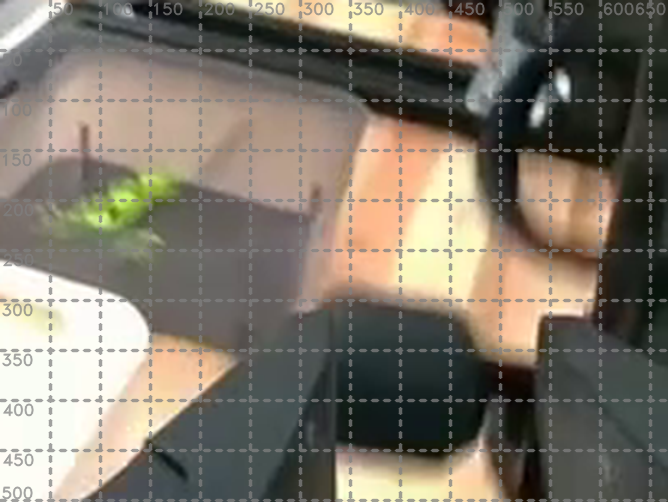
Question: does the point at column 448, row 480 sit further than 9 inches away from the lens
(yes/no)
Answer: Yes.

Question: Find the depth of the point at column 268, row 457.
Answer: Around 2.9 inches.

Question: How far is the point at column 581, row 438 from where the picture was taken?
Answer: Around 3.6 inches.

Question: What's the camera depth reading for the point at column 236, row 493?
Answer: Around 2.7 inches.

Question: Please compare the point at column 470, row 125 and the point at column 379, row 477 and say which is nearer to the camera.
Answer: The point at column 379, row 477.

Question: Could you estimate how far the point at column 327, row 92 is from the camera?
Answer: Around 22.6 inches.

